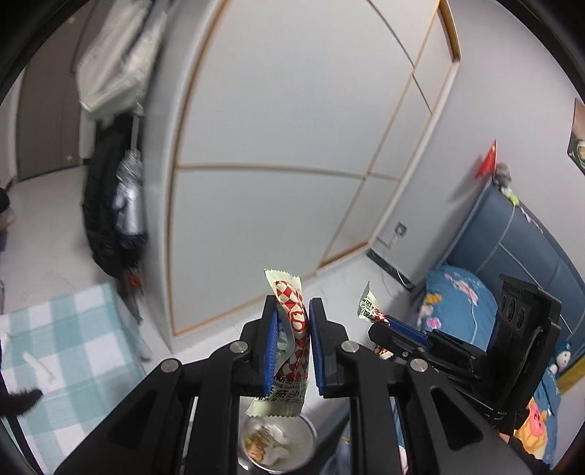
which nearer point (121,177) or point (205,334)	Point (121,177).
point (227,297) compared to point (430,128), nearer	Point (227,297).
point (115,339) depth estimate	28 centimetres.
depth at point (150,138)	33 centimetres.
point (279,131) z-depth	42 centimetres.
